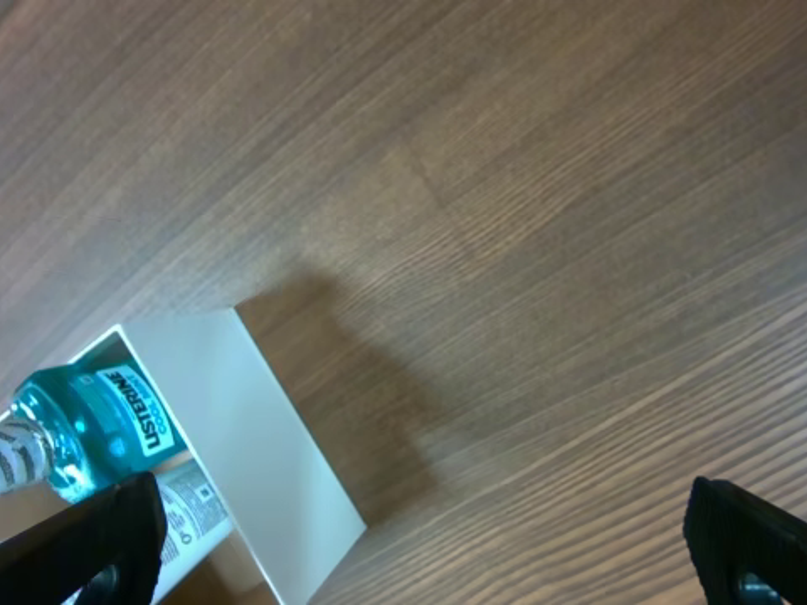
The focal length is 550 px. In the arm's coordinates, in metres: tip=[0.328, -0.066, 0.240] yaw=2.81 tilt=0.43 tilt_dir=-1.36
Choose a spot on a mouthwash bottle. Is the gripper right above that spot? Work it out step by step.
Mouthwash bottle: at (86, 434)
Spot straight below the gripper: (534, 333)
Offset right in the image ~ -0.212 m
Offset up in the image ~ -0.044 m
Image right, in the arm's axes = (cos(yaw), sin(yaw)) = (cos(2.81), sin(2.81)) = (-0.946, 0.326)
Image up, in the arm's axes = (-sin(yaw), cos(yaw)) = (-0.326, -0.946)
Move = offset right * image right + offset up * image up = -0.212 * (-0.946, 0.326) + (-0.044) * (-0.326, -0.946) = (0.215, -0.027) m
New position = tip + move = (0.328, -0.066) + (0.215, -0.027) = (0.543, -0.093) m
Length of the move = sqrt(0.215**2 + (-0.027)**2) = 0.217 m
Lined up (within 0.02 m)? 0.217 >= 0.02, so no
